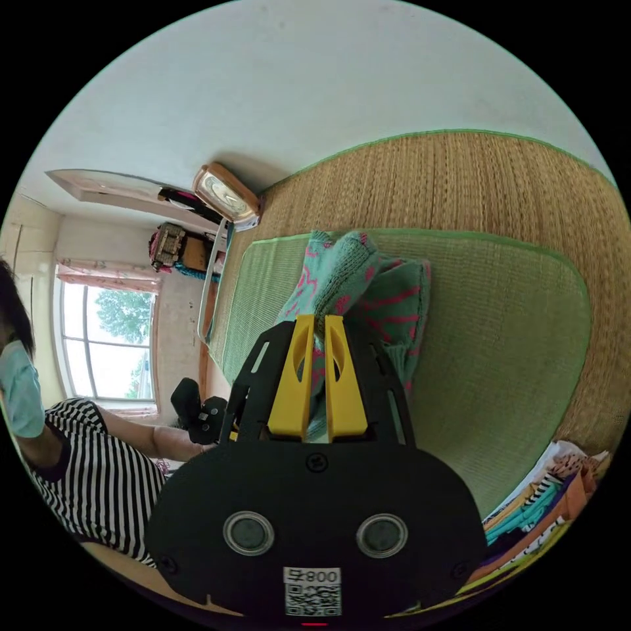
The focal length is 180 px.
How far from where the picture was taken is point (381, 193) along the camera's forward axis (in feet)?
1.068

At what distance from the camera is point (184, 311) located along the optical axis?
256.9cm

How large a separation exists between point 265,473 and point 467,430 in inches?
12.21

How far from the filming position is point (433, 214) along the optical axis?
0.255 m

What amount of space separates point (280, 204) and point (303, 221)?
0.200 metres

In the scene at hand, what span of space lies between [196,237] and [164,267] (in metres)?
0.570

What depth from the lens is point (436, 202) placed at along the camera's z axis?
9.76 inches

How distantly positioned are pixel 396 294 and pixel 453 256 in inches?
4.50

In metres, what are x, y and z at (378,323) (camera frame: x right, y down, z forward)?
(0.100, 0.004, 0.292)

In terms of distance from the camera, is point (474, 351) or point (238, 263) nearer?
point (474, 351)

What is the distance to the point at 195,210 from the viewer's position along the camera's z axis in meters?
0.885

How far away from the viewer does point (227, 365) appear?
831 millimetres

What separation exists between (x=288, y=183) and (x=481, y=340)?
2.484ft

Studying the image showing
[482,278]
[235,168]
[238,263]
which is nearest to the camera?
[482,278]

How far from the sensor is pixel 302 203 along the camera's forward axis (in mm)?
510

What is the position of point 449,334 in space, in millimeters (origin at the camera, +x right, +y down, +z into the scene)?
(198, 20, 235)

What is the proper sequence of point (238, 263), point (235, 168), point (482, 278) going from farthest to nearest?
point (238, 263) → point (235, 168) → point (482, 278)

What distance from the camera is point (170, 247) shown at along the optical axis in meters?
1.587

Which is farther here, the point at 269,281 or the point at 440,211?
the point at 269,281

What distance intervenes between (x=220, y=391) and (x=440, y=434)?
3021 millimetres

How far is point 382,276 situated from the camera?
277 mm

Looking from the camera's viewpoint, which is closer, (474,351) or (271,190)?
(474,351)

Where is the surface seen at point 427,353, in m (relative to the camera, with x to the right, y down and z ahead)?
(0.172, 0.050, 0.257)
